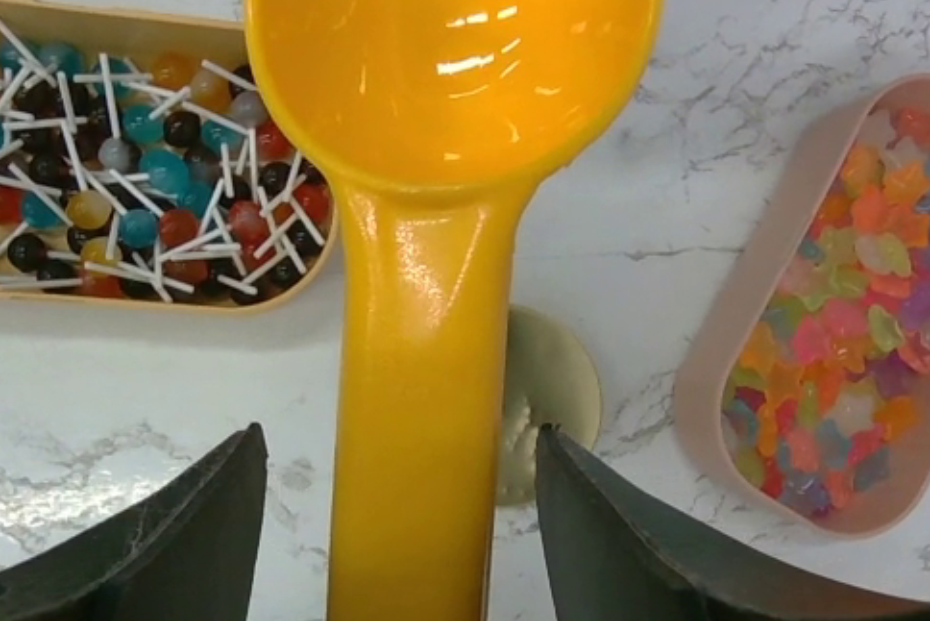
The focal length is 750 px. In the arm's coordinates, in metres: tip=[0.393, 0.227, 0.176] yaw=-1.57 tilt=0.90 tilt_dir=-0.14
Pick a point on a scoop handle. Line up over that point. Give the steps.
Scoop handle: at (427, 266)
Going straight down, the gripper lands at: (400, 458)
Offset right in the image ~ -0.005 m (measured in the arm's xy plane; from this camera angle, the point appears right of the landing spot)
Offset up in the image ~ 0.032 m
Image right, in the arm's axes = (cos(yaw), sin(yaw)) = (cos(-1.57), sin(-1.57)) = (0.001, -1.000)
Image up, in the arm's axes = (-sin(yaw), cos(yaw)) = (1.000, 0.001)
Move = offset right * image right + offset up * image up = -0.005 * (0.001, -1.000) + 0.032 * (1.000, 0.001) = (0.032, 0.005) m
Target = tip + move = (0.393, 0.227) + (0.032, 0.005) = (0.425, 0.232) m
Length of the move = sqrt(0.032**2 + 0.005**2) = 0.032 m
Lined up already (within 0.02 m)? 0.032 >= 0.02, so no
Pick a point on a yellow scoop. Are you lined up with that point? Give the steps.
Yellow scoop: at (444, 39)
Going straight down, the gripper lands at: (400, 458)
Offset right in the image ~ 0.001 m
Offset up in the image ~ 0.068 m
Image right, in the arm's axes = (cos(yaw), sin(yaw)) = (cos(-1.57), sin(-1.57)) = (0.001, -1.000)
Image up, in the arm's axes = (-sin(yaw), cos(yaw)) = (1.000, 0.001)
Move = offset right * image right + offset up * image up = 0.001 * (0.001, -1.000) + 0.068 * (1.000, 0.001) = (0.068, -0.001) m
Target = tip + move = (0.393, 0.227) + (0.068, -0.001) = (0.461, 0.226) m
Length of the move = sqrt(0.068**2 + (-0.001)**2) = 0.068 m
Lined up (within 0.02 m)? 0.068 >= 0.02, so no
